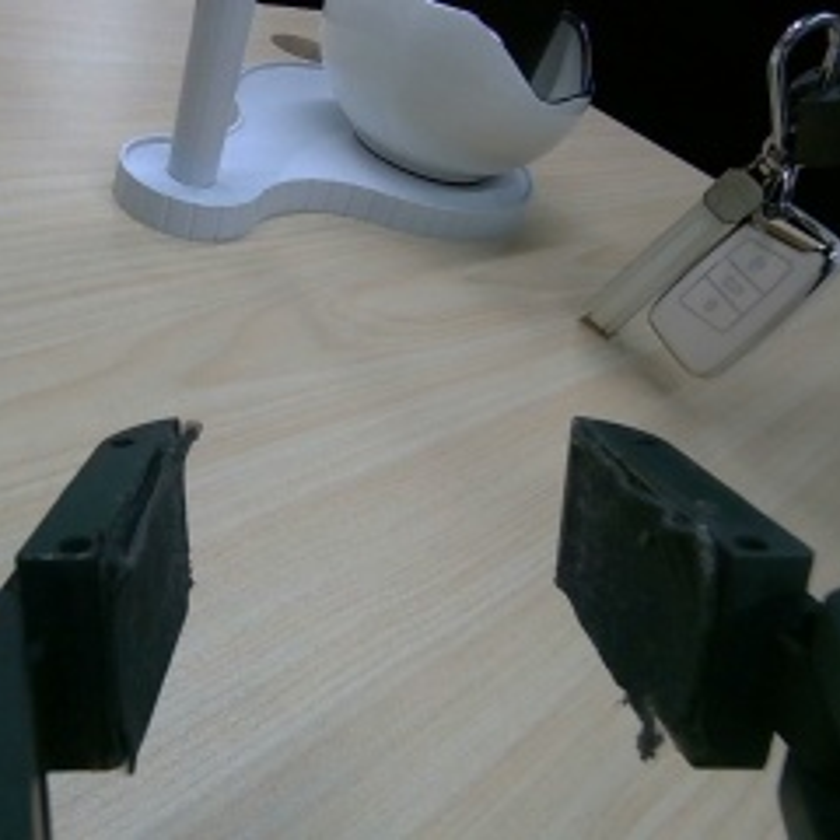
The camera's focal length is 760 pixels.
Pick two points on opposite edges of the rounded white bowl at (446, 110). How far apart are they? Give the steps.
Real size ≈ 12.5 cm
Edges: (334, 91), (589, 91)
Size in pixels = 589 - 334 = 255 px
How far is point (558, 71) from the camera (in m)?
0.374
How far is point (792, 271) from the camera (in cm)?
27.4
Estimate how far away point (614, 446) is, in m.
0.091
